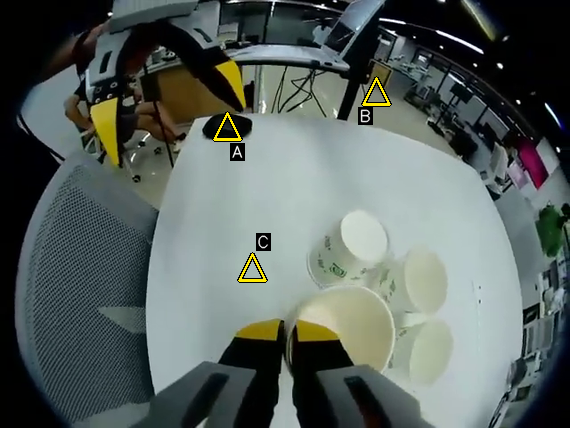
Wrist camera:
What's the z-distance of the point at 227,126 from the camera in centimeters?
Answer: 31.0 centimetres
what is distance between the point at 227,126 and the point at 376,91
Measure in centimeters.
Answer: 420.1 centimetres
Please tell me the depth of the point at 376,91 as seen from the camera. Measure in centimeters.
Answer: 282.4 centimetres
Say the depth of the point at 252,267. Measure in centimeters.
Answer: 21.5 centimetres
